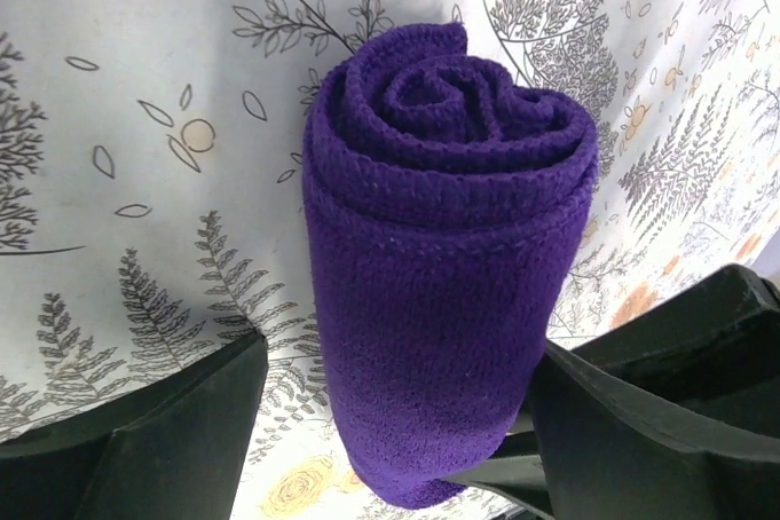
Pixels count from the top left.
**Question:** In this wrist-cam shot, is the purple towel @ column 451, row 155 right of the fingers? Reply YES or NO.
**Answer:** YES

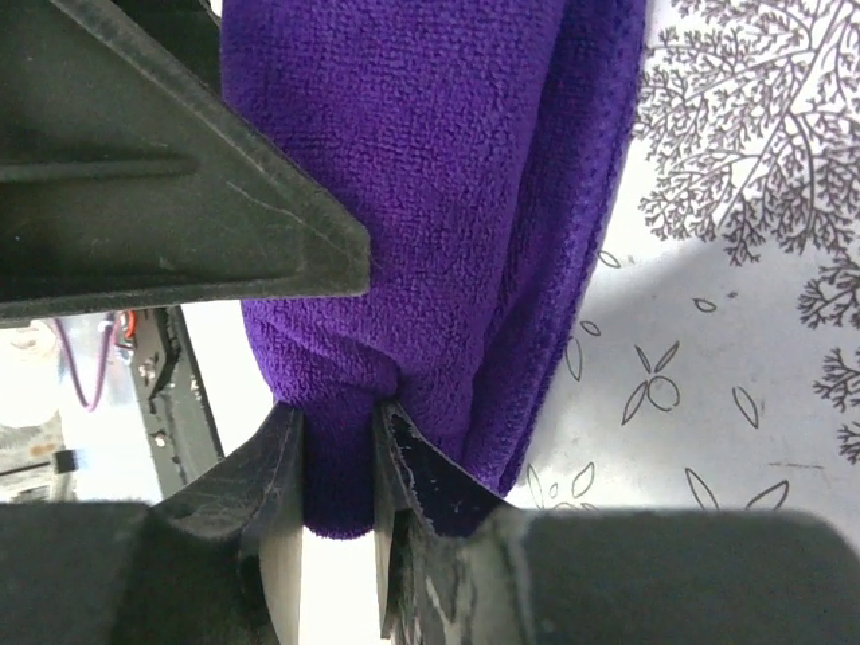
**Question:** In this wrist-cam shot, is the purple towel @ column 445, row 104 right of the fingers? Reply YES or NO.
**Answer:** YES

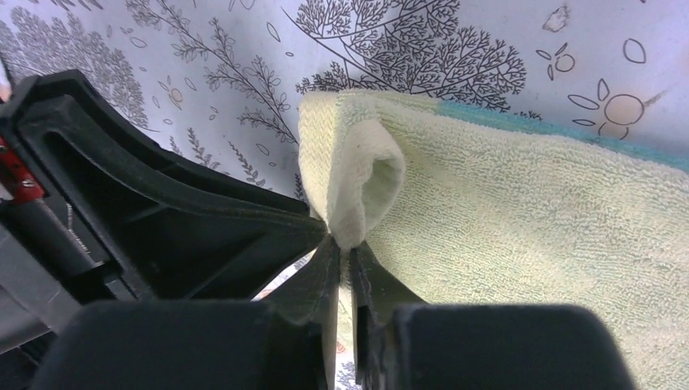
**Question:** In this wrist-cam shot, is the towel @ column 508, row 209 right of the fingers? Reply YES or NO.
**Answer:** YES

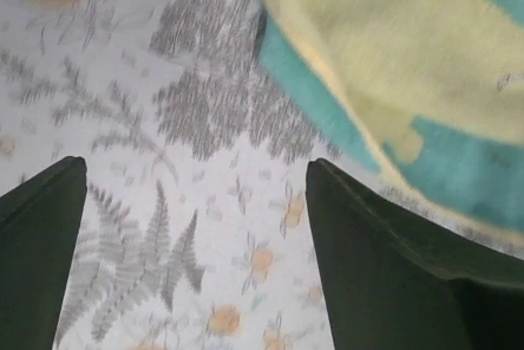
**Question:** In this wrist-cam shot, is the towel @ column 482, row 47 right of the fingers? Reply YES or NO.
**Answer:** YES

